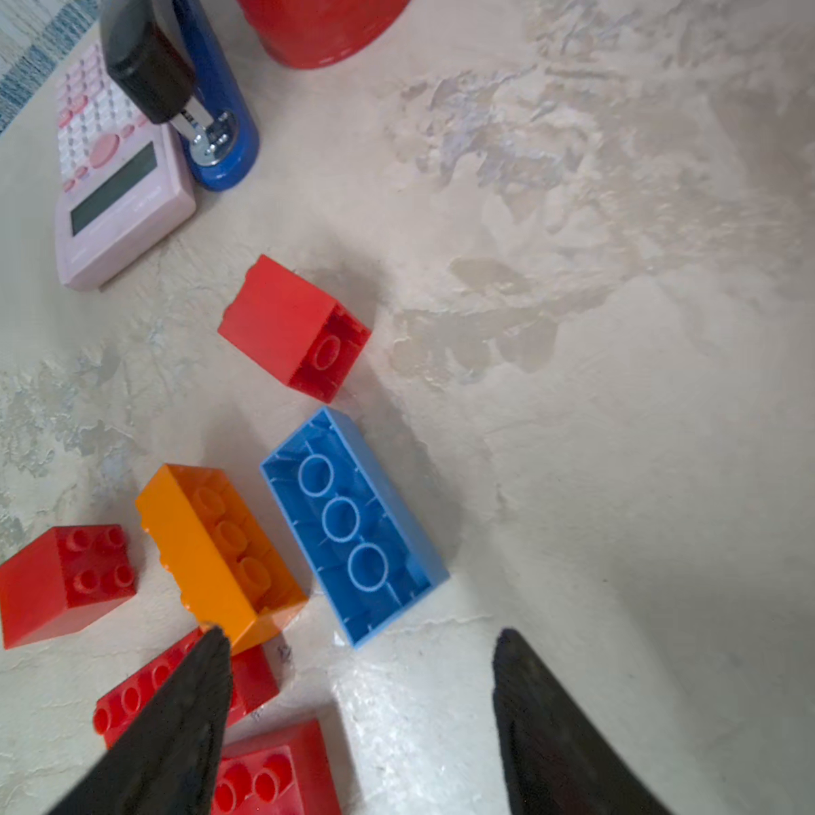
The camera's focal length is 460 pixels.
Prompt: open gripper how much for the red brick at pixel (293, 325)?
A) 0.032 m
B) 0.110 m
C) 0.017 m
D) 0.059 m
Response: A

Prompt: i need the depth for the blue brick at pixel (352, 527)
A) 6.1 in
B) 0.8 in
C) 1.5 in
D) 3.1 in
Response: A

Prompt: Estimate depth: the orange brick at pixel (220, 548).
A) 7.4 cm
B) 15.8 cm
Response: B

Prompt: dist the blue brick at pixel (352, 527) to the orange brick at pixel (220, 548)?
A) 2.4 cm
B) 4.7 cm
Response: B

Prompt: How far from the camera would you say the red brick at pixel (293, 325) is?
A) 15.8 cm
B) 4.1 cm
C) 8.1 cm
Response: A

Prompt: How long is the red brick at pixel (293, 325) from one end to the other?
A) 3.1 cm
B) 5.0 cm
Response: B

